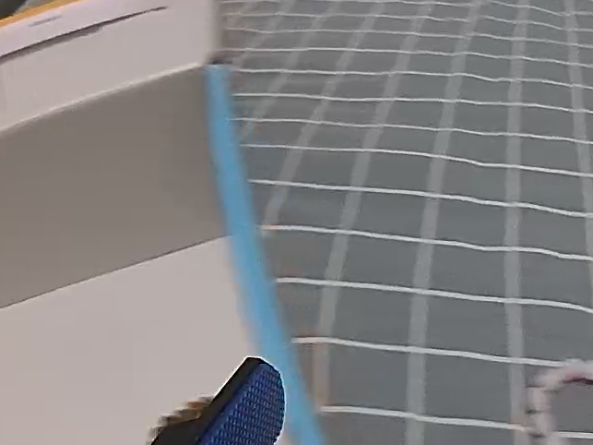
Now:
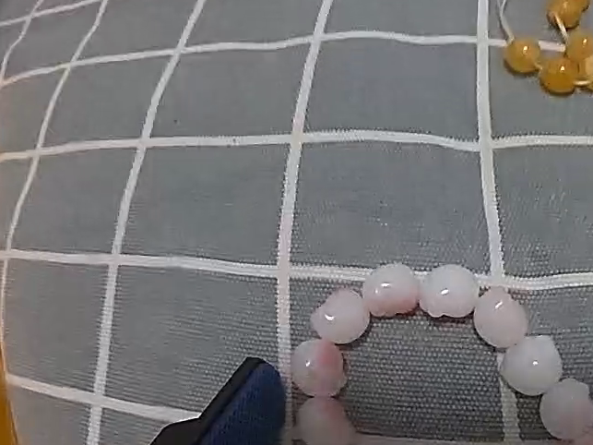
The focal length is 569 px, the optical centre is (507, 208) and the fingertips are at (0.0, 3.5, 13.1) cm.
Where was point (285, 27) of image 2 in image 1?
[490, 238]
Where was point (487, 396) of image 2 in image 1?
out of view
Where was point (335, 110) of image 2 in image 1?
[527, 288]
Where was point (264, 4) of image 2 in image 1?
[474, 221]
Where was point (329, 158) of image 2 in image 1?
[531, 311]
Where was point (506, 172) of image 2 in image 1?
out of view
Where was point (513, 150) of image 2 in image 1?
out of view
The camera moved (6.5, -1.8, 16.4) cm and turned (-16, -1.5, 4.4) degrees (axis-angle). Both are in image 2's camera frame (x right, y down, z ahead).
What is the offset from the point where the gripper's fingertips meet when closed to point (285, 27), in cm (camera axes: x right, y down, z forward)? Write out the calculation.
Same point in image 1: (490, 238)
Lens distortion: too large to triangulate
Estimated depth: about 15.9 cm
Right of the camera: about -6.8 cm
Down from the camera: about -5.6 cm
Offset = (right, down, depth) - fingertips = (-6.8, -5.6, 15.9) - (0.0, 3.5, 13.1) = (-6.8, -9.1, 2.8) cm
Between the fingers? no
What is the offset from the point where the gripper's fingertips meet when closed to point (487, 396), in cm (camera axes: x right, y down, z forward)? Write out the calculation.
Same point in image 1: out of view, so can't triangulate
Estimated depth: about 11.2 cm
Right of the camera = (x - centre x) * depth / focal length = (487 - 507) * 11.2 / 569 = -0.4 cm
Down from the camera = (y - centre y) * depth / focal length = (396 - 208) * 11.2 / 569 = 3.7 cm
Offset = (right, down, depth) - fingertips = (-0.4, 3.7, 11.2) - (0.0, 3.5, 13.1) = (-0.4, 0.2, -1.9) cm
Between the fingers? yes
